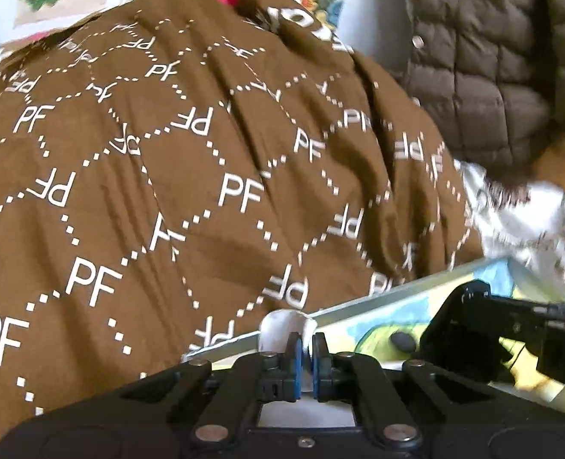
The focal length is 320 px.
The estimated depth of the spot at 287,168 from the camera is 10.4 inches.
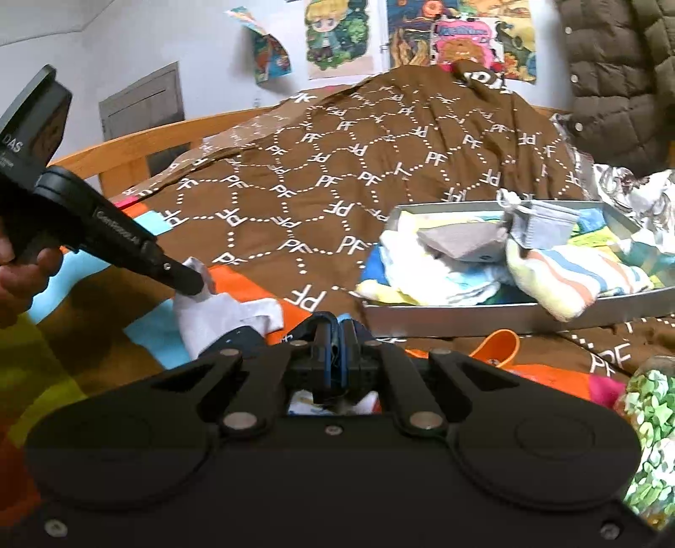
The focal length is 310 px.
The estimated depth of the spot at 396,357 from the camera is 3.5 inches.
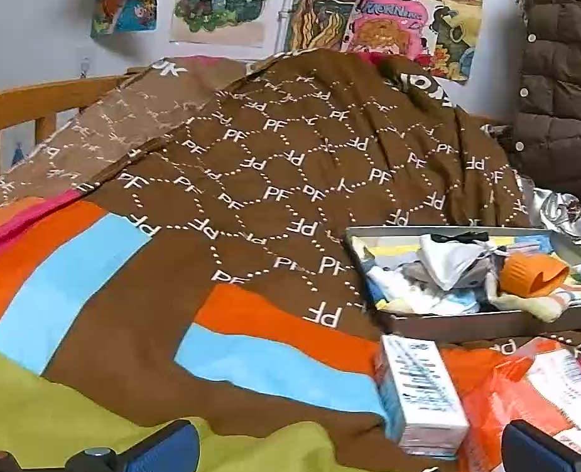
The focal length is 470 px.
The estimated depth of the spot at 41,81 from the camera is 50.1 inches.
